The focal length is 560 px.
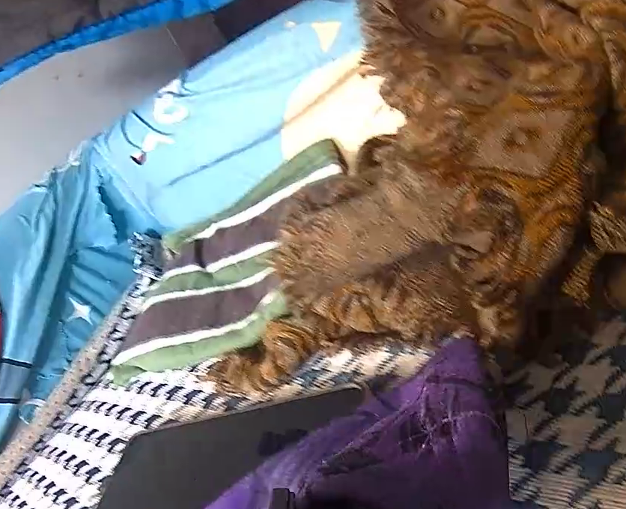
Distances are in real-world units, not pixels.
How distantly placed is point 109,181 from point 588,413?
19.13 inches

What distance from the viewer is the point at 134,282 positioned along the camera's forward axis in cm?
52.6

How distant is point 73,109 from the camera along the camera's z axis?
24.90 inches

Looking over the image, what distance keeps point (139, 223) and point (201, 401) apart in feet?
0.93

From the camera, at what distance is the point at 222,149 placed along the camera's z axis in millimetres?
439

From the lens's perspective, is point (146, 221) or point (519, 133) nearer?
point (519, 133)

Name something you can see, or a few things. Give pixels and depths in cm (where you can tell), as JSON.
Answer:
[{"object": "dark phone", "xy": [216, 461], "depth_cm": 25.0}, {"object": "purple fabric", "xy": [416, 444]}]

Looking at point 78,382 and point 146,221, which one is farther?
point 146,221

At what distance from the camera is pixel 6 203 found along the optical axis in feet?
1.81

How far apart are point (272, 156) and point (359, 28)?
5.08 inches

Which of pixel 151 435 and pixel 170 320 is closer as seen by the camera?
pixel 151 435

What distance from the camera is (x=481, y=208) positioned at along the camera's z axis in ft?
0.58

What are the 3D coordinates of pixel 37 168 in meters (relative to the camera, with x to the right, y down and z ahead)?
(-0.312, -0.112, 0.585)

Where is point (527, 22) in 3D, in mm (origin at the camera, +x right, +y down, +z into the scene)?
(104, -119, 247)

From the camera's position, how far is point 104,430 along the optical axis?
1.169 feet

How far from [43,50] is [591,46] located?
0.39 metres

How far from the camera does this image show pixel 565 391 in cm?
18.7

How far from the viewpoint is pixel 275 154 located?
420mm
